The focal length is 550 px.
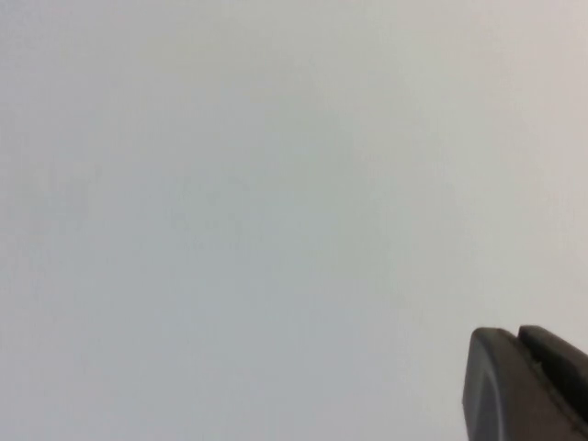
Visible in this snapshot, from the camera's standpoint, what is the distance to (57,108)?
1.246ft

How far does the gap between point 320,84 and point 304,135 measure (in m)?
0.036

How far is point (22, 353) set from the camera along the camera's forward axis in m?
0.390

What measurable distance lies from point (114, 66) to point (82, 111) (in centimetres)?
3.8

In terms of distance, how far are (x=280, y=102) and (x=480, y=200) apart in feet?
0.515

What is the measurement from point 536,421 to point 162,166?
33.9cm

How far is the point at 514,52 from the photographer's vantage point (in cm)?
38.7

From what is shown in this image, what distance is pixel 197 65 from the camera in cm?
38.0

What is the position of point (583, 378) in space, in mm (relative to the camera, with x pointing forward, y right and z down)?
(88, 46, 24)

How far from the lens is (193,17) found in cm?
37.9

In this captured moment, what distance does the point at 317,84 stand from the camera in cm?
38.3

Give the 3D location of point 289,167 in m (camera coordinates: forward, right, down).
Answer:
(0.387, 0.000, -0.042)

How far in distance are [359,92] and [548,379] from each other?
31.8 centimetres

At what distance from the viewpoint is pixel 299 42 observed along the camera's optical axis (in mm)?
382

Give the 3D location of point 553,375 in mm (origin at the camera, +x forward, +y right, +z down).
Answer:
(92, 43, 24)

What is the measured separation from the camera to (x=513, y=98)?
38.9 centimetres

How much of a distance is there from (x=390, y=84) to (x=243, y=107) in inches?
4.06

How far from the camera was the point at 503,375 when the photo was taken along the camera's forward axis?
90 mm
